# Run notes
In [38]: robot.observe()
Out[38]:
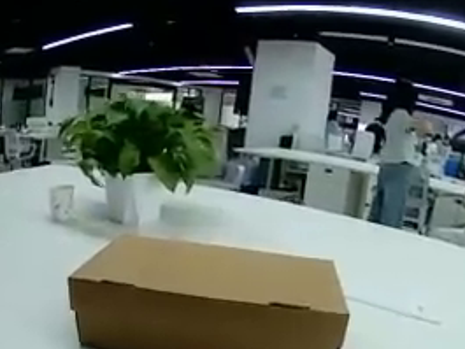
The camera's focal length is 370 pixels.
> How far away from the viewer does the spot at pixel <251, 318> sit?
Approximately 1.1 feet.
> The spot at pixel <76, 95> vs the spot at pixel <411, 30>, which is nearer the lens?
The spot at pixel <411, 30>.
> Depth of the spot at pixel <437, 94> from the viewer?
Approximately 19.0 feet.
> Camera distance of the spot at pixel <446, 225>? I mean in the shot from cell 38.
Approximately 9.1 feet.
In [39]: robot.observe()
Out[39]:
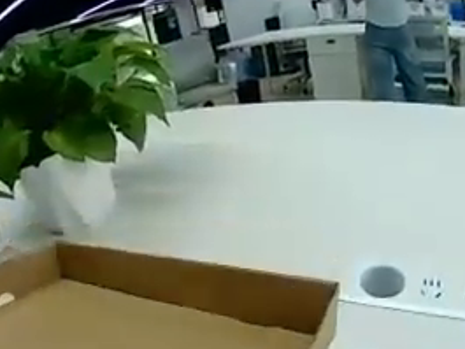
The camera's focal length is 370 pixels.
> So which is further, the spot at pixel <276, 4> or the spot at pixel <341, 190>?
The spot at pixel <276, 4>.
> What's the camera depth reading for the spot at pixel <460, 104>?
Approximately 8.0 feet.
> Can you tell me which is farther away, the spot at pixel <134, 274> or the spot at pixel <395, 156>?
The spot at pixel <395, 156>.
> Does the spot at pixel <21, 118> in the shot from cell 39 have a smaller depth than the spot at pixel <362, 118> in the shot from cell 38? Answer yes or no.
Yes.
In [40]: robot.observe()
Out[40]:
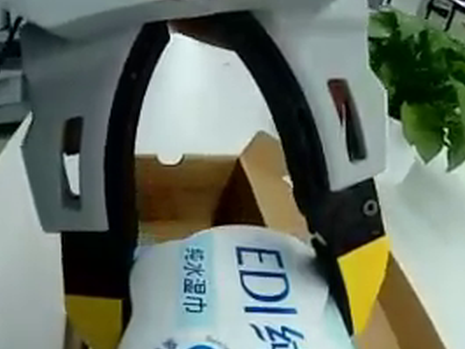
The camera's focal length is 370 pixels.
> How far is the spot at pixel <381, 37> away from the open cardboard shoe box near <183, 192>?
Approximately 1.1 feet.
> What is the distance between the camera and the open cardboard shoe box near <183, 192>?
Approximately 1.4 feet.
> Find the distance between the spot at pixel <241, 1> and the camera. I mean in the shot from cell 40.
Approximately 0.3 feet.
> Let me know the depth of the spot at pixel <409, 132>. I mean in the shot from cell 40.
Approximately 1.6 feet.
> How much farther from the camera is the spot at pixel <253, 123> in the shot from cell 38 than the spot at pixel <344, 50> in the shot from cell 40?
19.0 feet.
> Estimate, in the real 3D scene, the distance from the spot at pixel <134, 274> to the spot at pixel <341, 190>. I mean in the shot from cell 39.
Approximately 0.9 feet.
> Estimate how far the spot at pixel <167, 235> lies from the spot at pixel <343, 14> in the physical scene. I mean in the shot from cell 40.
Approximately 1.2 feet.
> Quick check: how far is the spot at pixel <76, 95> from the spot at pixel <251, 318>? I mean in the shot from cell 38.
Approximately 22.8 feet.
